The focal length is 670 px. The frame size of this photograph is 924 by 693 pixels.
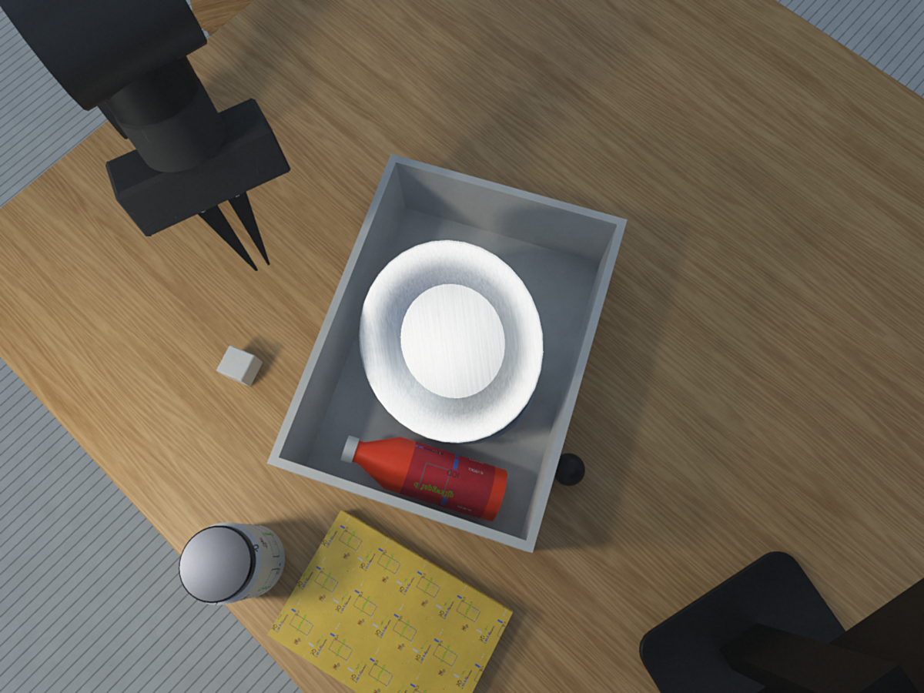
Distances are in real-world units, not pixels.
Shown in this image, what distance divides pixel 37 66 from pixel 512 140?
186.8 cm

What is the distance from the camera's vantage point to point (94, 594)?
164.3cm

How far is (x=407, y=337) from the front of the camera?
799 mm

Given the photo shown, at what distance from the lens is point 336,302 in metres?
0.778

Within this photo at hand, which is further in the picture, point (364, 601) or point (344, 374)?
point (344, 374)

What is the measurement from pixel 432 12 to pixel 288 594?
86.0cm

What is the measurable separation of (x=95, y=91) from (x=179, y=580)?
146.1cm

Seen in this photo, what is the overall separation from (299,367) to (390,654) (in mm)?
368

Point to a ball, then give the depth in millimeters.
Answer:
[570, 470], 798 millimeters

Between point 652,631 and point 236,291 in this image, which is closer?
point 652,631

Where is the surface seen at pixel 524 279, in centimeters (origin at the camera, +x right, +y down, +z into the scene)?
(8.5, -9.1, 90.7)

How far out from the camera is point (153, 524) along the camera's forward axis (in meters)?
0.829

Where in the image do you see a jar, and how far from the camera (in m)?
[231, 563], 0.700 m

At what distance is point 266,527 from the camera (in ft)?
2.708

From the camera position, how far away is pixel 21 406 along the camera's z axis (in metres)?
1.779

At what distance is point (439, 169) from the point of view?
82.4 cm

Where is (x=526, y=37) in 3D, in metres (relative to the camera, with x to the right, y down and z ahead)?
(0.098, -0.470, 1.019)

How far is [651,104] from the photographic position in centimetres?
98.2

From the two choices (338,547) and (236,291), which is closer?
(338,547)
